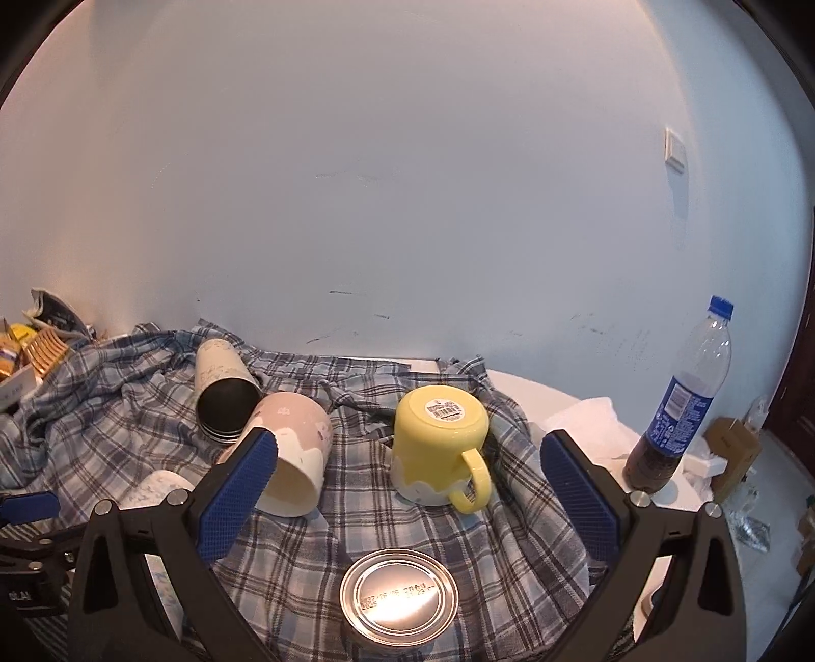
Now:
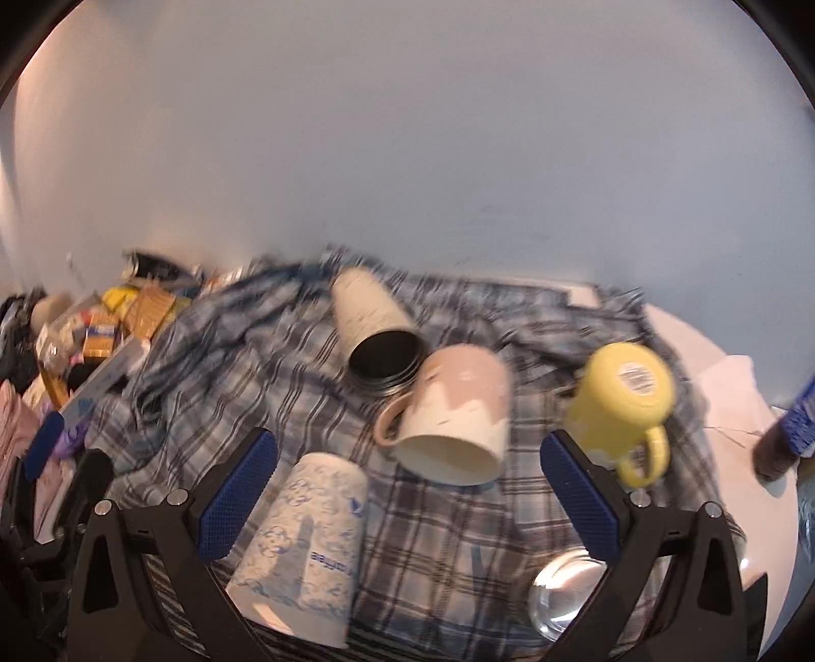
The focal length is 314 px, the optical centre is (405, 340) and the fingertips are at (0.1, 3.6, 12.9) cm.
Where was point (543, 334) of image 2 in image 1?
[376, 395]
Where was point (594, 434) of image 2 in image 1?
[414, 467]
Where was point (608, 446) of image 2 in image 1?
[430, 477]
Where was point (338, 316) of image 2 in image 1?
[197, 374]
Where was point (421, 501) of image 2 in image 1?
[255, 529]
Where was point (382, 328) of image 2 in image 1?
[224, 377]
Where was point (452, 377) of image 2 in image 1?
[271, 412]
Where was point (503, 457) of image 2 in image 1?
[321, 486]
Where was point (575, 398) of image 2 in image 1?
[394, 438]
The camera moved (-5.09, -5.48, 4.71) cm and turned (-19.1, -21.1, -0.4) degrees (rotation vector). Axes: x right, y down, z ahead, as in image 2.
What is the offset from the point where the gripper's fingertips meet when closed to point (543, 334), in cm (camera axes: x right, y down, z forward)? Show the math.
Match in image 1: (376, 395)
Lens distortion: too large to triangulate
Estimated depth: about 33.9 cm
Right of the camera: about 16.0 cm
Down from the camera: about -0.8 cm
Offset = (right, down, depth) - fingertips = (16.0, -0.8, 33.9) - (0.1, 3.6, 12.9) = (15.9, -4.4, 21.0) cm
Is that point where the fingertips would close? no
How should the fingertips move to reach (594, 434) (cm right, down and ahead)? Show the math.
Match in image 1: (414, 467)
Lens distortion: too large to triangulate
Estimated depth: about 21.3 cm
Right of the camera: about 15.3 cm
Down from the camera: about 7.6 cm
Offset = (right, down, depth) - fingertips = (15.3, 7.6, 21.3) - (0.1, 3.6, 12.9) = (15.2, 4.0, 8.4) cm
Is that point where the fingertips would close? no
